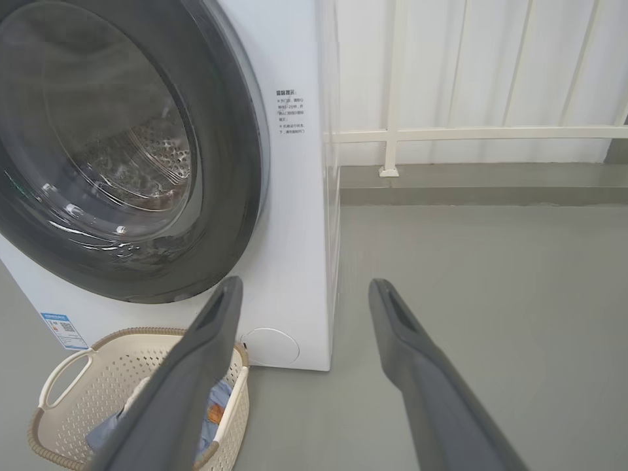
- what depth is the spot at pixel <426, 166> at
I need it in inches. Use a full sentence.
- The spot at pixel <426, 166> lies at roughly 54.5in from the camera.
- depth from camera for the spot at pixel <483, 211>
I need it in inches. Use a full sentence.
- From the lens, the spot at pixel <483, 211> is about 45.3in away.
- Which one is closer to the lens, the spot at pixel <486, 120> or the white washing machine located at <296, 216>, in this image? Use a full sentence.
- Weighing the spot at pixel <486, 120> against the white washing machine located at <296, 216> for camera distance, the nearer is the white washing machine located at <296, 216>.
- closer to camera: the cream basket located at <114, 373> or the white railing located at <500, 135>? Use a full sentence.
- Between the cream basket located at <114, 373> and the white railing located at <500, 135>, the one that comes first in depth is the cream basket.
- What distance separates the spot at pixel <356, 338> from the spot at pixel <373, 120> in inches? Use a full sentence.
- The straight-line distance between the spot at pixel <356, 338> and the spot at pixel <373, 120> is 34.9in.
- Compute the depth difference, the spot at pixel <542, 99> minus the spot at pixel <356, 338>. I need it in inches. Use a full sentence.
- Depth-wise, the spot at pixel <542, 99> exceeds the spot at pixel <356, 338> by 18.3in.
